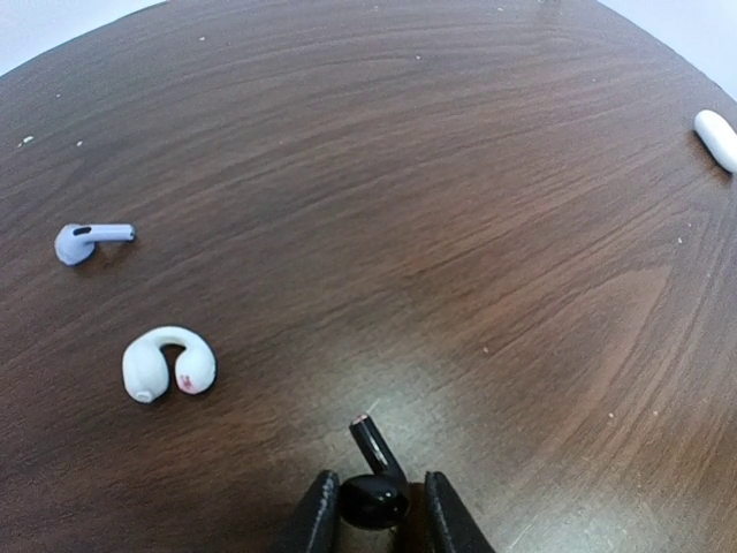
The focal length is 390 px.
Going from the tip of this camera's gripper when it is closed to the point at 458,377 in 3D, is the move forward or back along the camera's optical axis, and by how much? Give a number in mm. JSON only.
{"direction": "forward", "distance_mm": 24}

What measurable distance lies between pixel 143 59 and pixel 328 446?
0.273 meters

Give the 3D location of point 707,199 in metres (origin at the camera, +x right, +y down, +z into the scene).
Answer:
(0.219, -0.059, 0.189)

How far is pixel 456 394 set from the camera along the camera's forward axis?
0.114 meters

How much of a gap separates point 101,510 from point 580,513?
14.7 cm

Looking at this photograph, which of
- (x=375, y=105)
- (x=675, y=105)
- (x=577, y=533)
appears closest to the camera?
(x=577, y=533)

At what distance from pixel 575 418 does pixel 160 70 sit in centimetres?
28.6

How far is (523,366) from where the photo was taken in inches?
4.75

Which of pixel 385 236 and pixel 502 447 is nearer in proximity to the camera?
pixel 502 447

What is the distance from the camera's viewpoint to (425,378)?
11.6 centimetres

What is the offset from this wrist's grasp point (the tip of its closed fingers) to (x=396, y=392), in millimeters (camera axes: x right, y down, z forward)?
(4, -22, 20)

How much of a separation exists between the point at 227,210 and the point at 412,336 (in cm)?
8.5

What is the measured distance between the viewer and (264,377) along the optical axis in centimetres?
11.1

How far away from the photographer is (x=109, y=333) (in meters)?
0.111

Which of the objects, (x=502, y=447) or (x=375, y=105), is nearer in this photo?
(x=502, y=447)

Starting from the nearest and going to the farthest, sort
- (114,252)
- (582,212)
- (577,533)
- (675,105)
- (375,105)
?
(577,533), (114,252), (582,212), (375,105), (675,105)

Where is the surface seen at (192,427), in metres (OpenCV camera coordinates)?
(-0.054, 0.041, 0.100)

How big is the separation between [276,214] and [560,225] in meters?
0.118

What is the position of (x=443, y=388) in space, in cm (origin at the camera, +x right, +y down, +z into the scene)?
(2.0, 3.1, 11.5)

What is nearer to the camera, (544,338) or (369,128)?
(544,338)

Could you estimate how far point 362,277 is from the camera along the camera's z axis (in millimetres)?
132

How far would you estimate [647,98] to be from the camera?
0.252 meters

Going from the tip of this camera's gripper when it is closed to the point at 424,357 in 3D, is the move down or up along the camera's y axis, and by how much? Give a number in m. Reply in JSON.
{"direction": "up", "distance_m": 0.031}

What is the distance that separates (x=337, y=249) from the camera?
13.7cm

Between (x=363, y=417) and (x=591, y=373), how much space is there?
81 millimetres

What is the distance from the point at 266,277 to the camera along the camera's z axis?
0.128 meters

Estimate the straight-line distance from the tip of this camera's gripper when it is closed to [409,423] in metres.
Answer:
0.022
